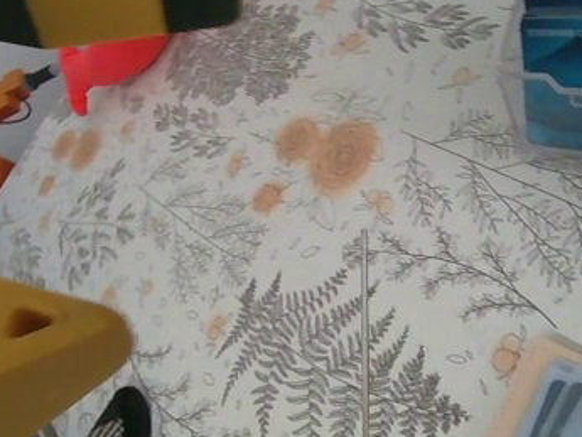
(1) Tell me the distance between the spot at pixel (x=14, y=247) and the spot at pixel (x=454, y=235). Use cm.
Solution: ~42.6 cm
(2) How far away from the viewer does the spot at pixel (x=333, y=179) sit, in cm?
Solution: ~37.2 cm
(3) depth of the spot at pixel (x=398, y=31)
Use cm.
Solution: ~38.2 cm
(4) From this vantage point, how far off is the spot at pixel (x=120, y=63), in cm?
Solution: ~54.1 cm
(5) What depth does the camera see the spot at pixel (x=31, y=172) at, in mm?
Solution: ~626 mm
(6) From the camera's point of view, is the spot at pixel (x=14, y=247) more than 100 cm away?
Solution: nope
